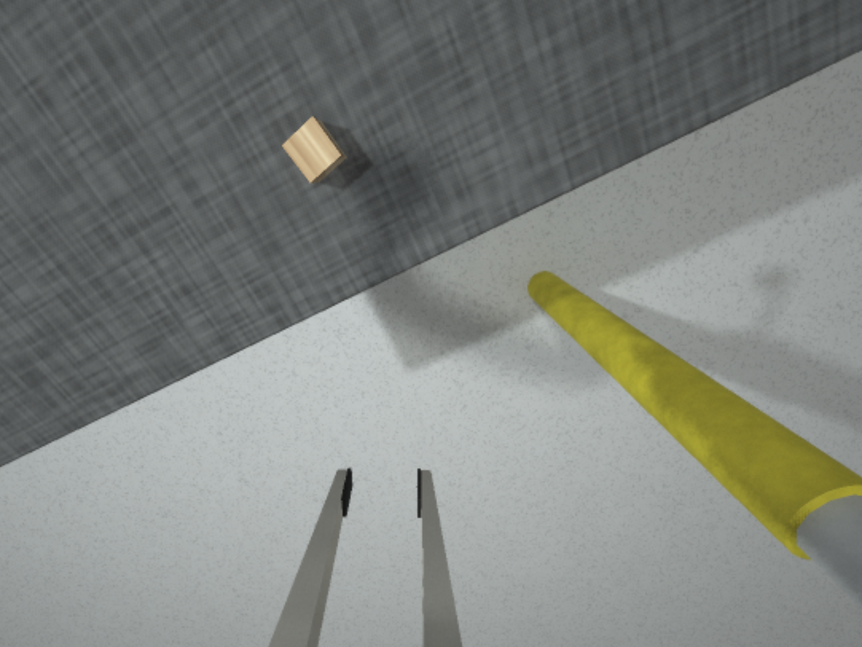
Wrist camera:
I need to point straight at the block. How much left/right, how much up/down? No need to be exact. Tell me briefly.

Approximately 2 inches left and 5 inches up.

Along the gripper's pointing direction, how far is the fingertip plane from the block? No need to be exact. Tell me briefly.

Estimated 6 inches.

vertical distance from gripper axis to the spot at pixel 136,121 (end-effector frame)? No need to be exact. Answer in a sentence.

The spot at pixel 136,121 is 5 inches up.

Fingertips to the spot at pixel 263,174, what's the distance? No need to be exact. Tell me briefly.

Looks like 9 inches.

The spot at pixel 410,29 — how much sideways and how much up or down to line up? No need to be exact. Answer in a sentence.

That's 0 inches right and 7 inches up.

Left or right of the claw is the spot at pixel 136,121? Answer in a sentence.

The answer is left.

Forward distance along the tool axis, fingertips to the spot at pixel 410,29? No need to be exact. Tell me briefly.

Looks like 7 inches.

